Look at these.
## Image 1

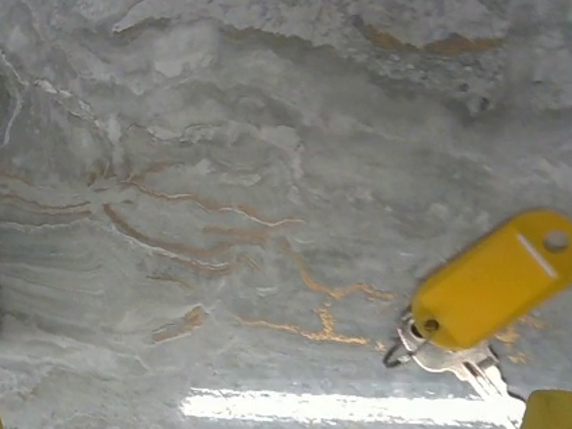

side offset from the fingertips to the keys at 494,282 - Right by 6 cm.
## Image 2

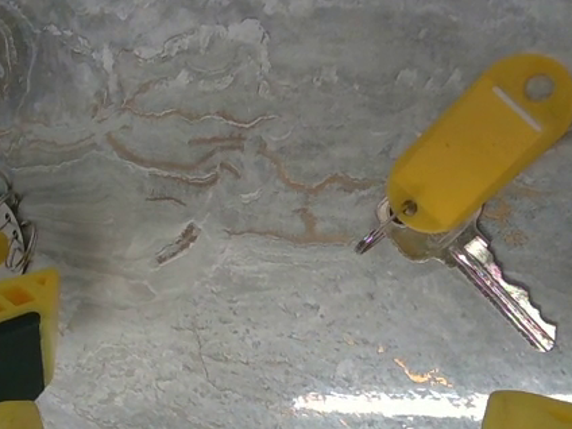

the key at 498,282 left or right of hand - Right.
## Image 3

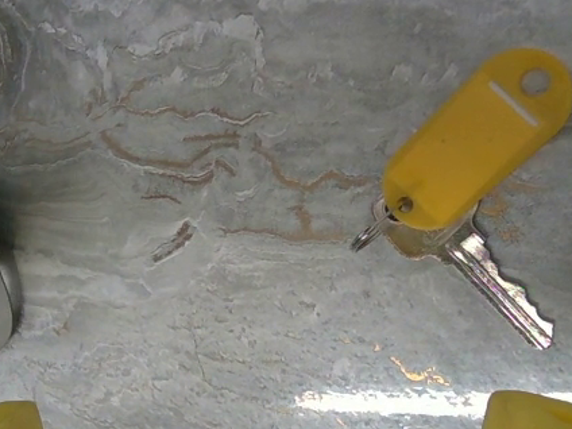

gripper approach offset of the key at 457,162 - 5 cm.
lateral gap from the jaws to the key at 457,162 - Right by 5 cm.
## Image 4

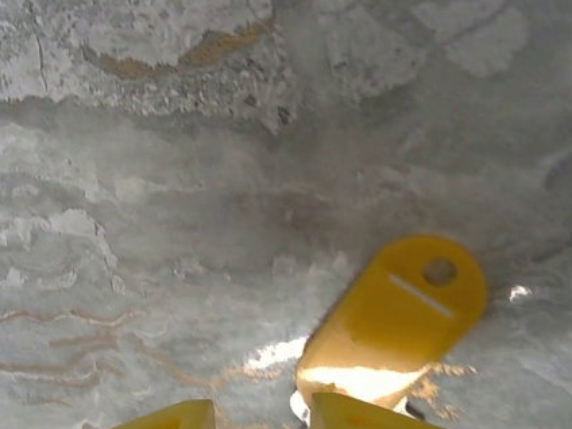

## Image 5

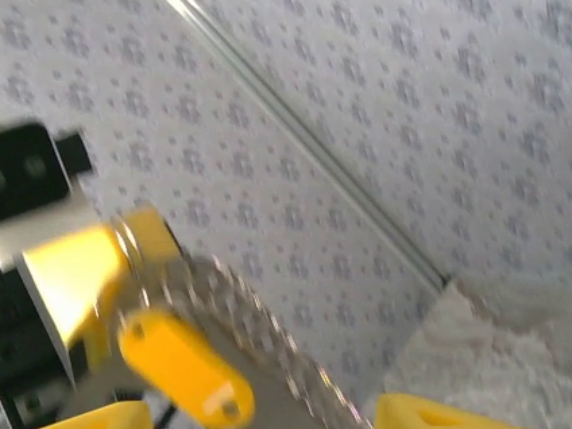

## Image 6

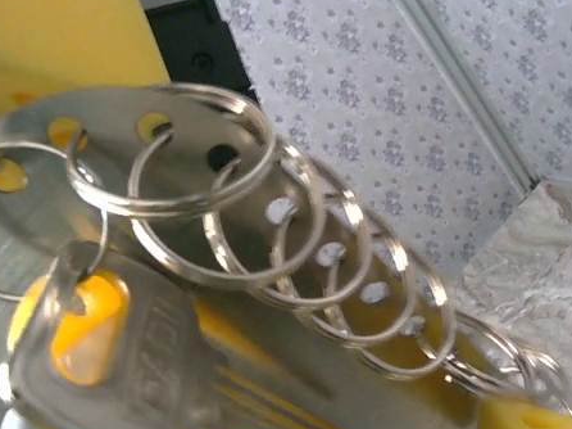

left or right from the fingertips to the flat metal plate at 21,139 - Left.
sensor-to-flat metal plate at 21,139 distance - 6 cm.
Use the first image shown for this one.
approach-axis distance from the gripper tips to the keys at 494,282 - 5 cm.
